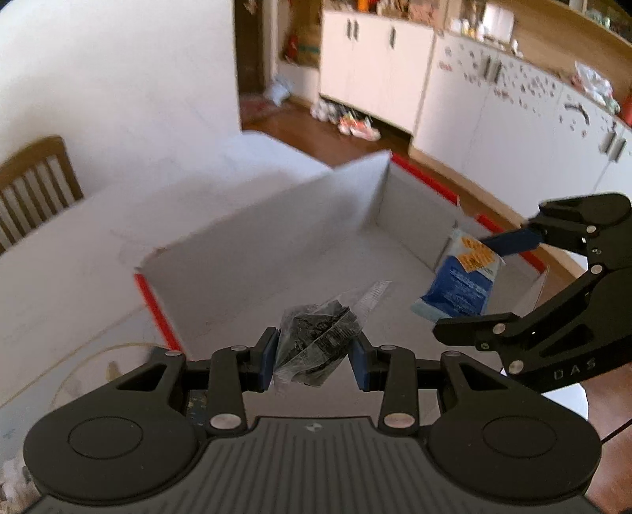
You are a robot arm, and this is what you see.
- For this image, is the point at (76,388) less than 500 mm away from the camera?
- Yes.
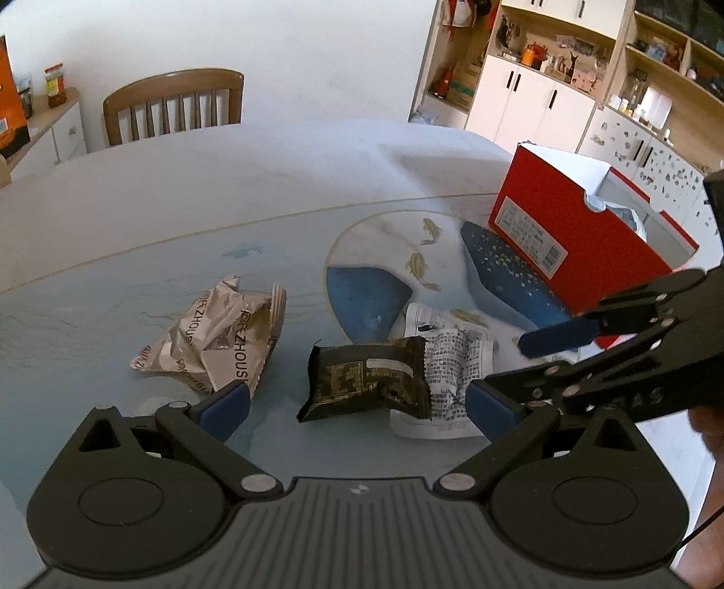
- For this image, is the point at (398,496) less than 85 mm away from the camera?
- Yes.
